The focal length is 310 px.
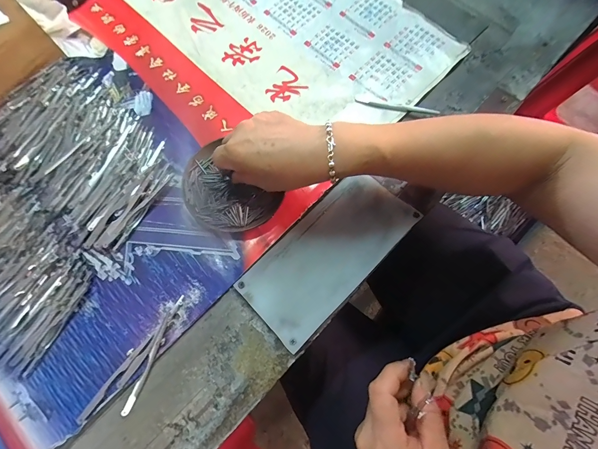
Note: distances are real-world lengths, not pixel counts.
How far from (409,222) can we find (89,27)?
20.26 inches

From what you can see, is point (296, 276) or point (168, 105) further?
point (168, 105)

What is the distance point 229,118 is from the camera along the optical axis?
0.393 metres

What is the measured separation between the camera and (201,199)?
34.3cm

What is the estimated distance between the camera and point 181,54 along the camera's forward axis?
1.376 feet

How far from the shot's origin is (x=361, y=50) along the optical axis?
422mm

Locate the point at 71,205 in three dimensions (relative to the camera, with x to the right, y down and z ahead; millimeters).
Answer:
(-263, -22, 353)

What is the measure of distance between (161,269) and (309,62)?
12.84 inches

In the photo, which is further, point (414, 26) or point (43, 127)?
point (414, 26)

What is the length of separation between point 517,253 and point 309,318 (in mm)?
322

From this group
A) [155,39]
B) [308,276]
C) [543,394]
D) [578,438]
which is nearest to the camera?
[578,438]

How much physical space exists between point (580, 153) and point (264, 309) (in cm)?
30.9

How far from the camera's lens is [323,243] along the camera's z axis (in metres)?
0.334

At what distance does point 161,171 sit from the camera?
0.367 m

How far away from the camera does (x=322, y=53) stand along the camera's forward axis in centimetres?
42.1

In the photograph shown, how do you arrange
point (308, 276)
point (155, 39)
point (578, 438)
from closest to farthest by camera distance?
point (578, 438)
point (308, 276)
point (155, 39)

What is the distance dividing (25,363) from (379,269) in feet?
1.531

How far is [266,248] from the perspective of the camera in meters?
0.339

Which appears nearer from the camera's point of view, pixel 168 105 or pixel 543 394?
pixel 543 394

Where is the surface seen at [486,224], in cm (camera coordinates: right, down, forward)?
(61.3, 0.1, 99.6)

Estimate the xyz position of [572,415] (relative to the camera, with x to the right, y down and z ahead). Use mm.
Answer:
(197, 138, 220)

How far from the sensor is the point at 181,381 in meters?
0.307

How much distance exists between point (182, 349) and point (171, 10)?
0.462 meters
